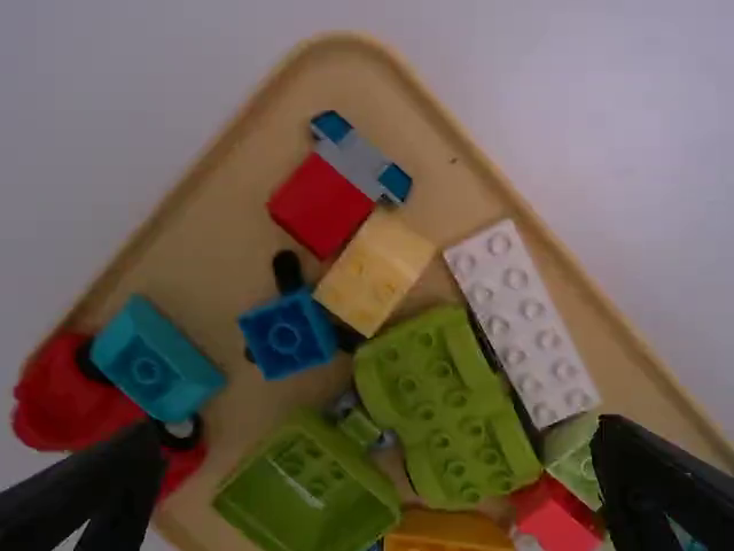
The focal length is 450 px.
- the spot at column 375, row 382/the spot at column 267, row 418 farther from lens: the spot at column 267, row 418
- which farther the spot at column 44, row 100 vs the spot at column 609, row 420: the spot at column 44, row 100
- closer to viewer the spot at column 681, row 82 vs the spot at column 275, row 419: the spot at column 681, row 82
